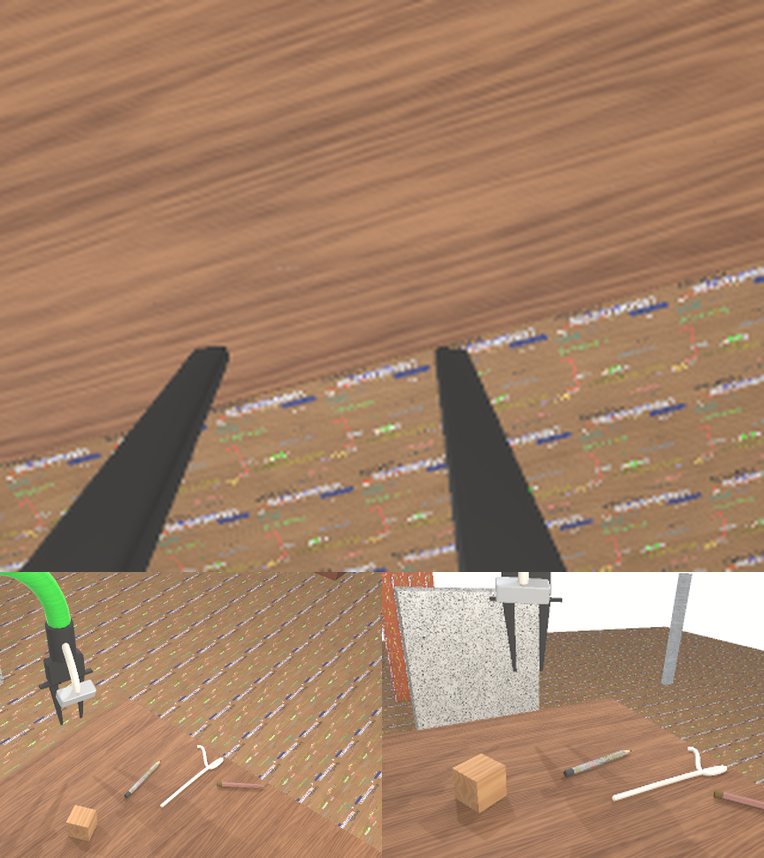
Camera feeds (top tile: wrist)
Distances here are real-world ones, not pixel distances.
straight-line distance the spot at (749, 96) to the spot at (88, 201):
8 inches.
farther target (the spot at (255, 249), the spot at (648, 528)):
The spot at (648, 528).
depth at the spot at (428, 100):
8 inches.
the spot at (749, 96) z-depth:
8 inches.
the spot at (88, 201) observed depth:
9 inches.
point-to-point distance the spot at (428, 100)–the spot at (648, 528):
45 inches.
